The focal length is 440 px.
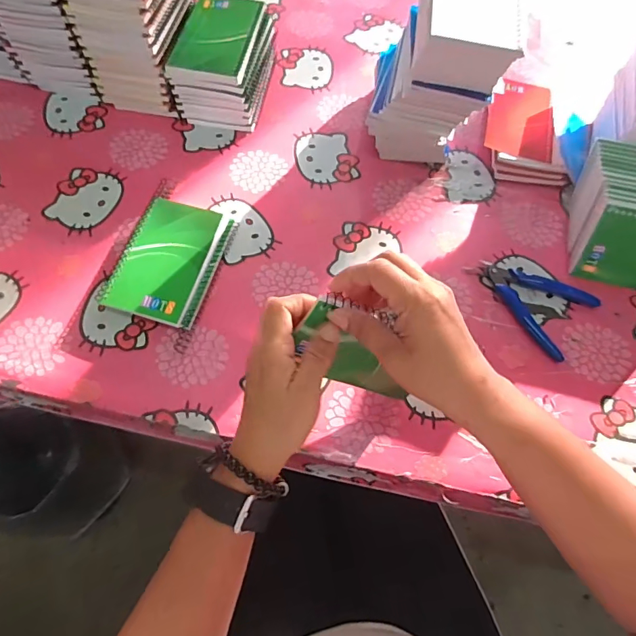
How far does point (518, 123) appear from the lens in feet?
1.749

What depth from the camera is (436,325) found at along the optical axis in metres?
0.266

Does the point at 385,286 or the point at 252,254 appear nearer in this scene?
the point at 385,286

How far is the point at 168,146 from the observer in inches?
20.70

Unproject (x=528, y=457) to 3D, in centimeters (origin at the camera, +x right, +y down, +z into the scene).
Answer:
(13.3, 8.8, 27.7)

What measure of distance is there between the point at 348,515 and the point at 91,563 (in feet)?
3.116

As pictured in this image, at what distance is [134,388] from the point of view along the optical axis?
1.339 feet

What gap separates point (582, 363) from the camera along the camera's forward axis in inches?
17.26

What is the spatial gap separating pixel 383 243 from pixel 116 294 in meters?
0.280

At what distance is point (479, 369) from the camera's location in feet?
0.893

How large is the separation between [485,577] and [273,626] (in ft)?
2.798

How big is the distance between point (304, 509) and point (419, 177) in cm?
41.2

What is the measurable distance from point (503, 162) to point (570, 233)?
0.365 feet

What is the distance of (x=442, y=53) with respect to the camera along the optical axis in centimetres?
39.0

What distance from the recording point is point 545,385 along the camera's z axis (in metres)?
0.424

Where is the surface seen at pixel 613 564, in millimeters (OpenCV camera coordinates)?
(190, 158, 283)

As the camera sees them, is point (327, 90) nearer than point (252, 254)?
No

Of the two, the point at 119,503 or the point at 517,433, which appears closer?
the point at 517,433

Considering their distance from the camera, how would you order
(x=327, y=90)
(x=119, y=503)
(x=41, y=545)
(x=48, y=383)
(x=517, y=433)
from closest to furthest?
(x=517, y=433), (x=48, y=383), (x=327, y=90), (x=119, y=503), (x=41, y=545)

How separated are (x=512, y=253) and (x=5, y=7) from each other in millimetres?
613

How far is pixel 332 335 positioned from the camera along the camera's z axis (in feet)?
1.024

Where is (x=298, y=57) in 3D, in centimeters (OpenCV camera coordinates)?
(-2.7, -35.6, 60.3)

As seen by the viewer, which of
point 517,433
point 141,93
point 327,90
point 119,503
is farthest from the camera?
point 119,503
